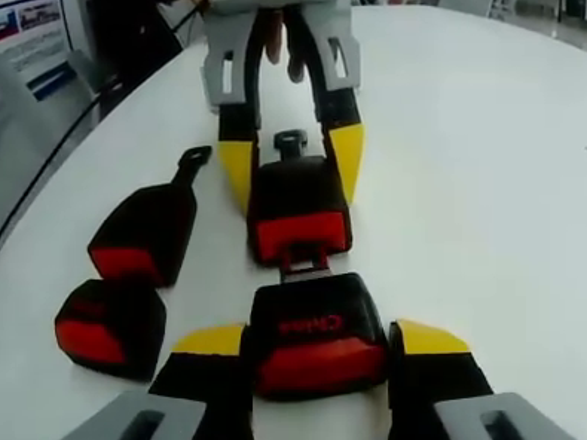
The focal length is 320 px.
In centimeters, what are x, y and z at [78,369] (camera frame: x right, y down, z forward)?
(-11.0, 7.9, 11.8)

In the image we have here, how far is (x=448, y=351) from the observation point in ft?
0.263

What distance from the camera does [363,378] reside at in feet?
0.316

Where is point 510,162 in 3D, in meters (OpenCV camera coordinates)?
(0.164, -0.040, 0.194)

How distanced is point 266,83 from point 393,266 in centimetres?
35.2

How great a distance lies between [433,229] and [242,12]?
0.166 meters

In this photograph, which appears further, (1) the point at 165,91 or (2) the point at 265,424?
(1) the point at 165,91

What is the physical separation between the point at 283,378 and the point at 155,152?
26.7cm

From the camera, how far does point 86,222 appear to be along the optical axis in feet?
0.705

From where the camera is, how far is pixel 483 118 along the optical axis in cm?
25.3

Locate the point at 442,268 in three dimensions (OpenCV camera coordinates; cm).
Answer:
(7.2, 2.5, 14.0)

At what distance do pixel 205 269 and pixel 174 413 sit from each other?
4.32 inches

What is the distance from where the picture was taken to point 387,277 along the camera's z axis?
142 millimetres

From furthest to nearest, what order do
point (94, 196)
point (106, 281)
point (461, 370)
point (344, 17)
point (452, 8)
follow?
point (452, 8), point (94, 196), point (344, 17), point (106, 281), point (461, 370)

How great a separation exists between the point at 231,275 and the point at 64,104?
70.02 inches

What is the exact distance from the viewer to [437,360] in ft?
0.253

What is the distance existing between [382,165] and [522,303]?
13.5cm

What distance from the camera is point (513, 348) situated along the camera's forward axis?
9.9 centimetres

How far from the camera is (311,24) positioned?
0.158 meters

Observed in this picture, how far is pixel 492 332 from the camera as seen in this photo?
0.108 meters

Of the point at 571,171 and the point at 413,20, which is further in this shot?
the point at 413,20

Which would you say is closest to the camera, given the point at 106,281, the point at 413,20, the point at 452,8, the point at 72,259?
the point at 106,281
